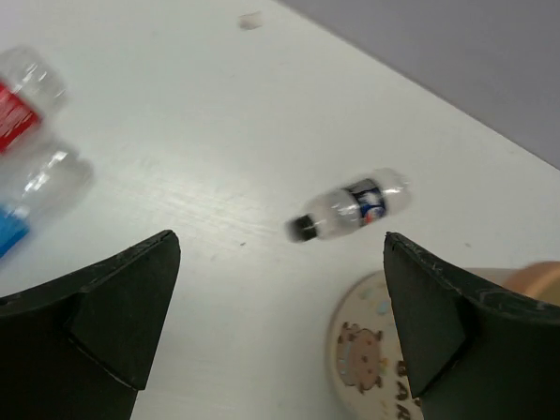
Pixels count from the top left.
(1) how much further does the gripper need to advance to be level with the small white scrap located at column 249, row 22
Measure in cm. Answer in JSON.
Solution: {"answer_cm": 39.7}
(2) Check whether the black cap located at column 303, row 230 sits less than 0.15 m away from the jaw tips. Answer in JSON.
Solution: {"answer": false}
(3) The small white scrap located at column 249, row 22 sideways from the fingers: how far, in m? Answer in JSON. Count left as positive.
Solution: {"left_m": 0.055}
